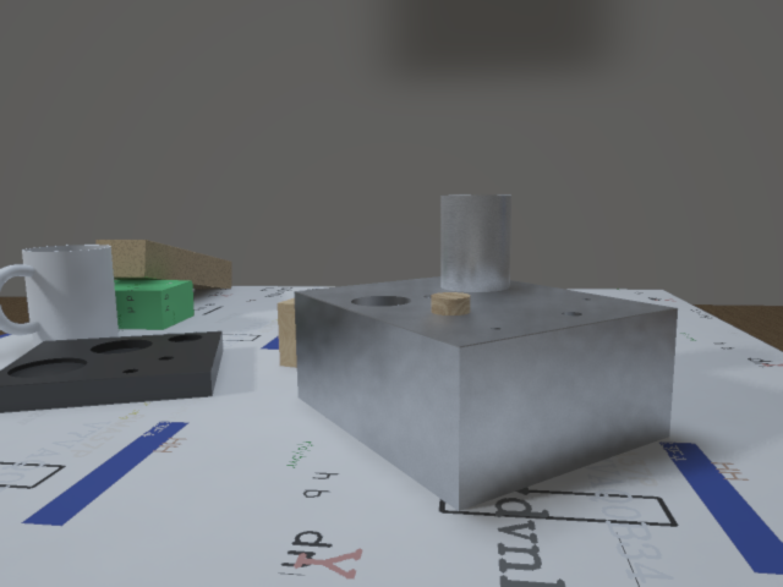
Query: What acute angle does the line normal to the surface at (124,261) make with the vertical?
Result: roughly 78°
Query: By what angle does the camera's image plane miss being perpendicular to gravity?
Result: roughly 81°
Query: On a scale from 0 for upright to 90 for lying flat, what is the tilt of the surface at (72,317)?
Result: roughly 0°
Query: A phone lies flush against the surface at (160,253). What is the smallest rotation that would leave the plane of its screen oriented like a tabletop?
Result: roughly 90°
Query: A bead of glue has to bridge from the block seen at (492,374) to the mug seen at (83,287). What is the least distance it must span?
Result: roughly 25 centimeters
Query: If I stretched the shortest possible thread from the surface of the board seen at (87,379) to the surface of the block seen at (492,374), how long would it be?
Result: roughly 6 centimeters
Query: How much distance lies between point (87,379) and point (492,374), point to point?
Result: roughly 27 centimeters
